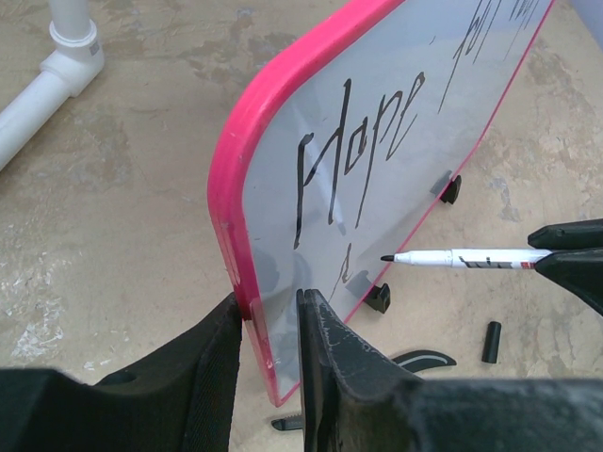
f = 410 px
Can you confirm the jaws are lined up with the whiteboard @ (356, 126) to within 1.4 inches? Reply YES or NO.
NO
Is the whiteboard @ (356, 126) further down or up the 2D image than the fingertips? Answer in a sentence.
The whiteboard @ (356, 126) is further up in the 2D image.
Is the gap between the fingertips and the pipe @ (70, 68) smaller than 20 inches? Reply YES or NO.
YES
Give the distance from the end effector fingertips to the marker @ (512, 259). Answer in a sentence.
The separation between the fingertips and the marker @ (512, 259) measures 4.9 inches.
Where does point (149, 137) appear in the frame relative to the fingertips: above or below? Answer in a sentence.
Point (149, 137) appears above the fingertips in the frame.
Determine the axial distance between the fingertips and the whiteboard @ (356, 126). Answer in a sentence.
The fingertips would come level with the whiteboard @ (356, 126) after a forward move of 0.9 inches.
